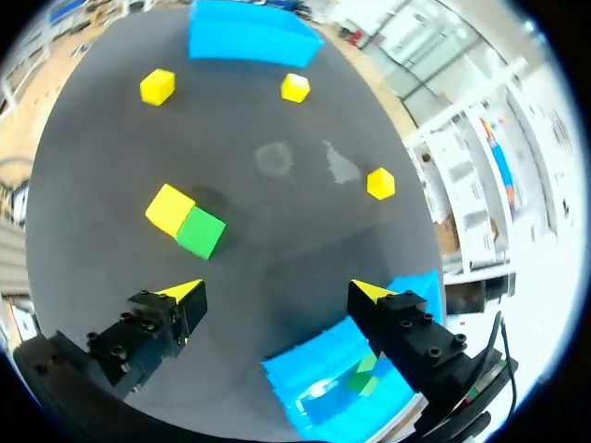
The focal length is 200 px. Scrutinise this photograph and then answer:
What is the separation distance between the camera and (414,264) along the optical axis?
0.910 feet

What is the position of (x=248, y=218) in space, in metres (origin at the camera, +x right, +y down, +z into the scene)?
(-0.043, -0.002, 0.179)

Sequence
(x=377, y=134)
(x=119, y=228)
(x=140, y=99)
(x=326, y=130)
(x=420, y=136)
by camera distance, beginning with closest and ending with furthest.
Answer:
1. (x=119, y=228)
2. (x=140, y=99)
3. (x=326, y=130)
4. (x=377, y=134)
5. (x=420, y=136)

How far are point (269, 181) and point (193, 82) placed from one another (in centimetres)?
17.6

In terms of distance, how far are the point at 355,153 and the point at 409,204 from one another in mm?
137

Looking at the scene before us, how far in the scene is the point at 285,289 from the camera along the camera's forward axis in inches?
7.00

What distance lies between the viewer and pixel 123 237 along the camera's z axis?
123 millimetres

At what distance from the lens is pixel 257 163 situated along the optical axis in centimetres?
19.6

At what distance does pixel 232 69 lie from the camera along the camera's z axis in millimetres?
215

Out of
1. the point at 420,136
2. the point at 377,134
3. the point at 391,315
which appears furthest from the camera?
the point at 420,136

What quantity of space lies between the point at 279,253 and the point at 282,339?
0.279 feet

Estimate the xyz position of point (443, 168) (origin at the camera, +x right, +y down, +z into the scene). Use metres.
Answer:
(1.069, -0.370, 1.092)

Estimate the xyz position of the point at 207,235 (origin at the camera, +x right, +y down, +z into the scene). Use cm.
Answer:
(-6.3, 1.0, 13.2)

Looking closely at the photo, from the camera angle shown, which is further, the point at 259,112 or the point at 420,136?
the point at 420,136

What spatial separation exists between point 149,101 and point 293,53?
24.5 centimetres

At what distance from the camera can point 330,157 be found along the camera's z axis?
0.801ft

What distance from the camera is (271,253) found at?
0.180 meters

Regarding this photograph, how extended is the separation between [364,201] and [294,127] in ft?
0.438

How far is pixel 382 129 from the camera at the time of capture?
332 mm

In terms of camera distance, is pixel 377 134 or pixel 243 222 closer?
pixel 243 222

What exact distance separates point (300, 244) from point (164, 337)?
15.5 cm

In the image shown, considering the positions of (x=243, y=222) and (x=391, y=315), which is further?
(x=243, y=222)

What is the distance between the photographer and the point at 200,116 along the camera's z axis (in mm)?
180
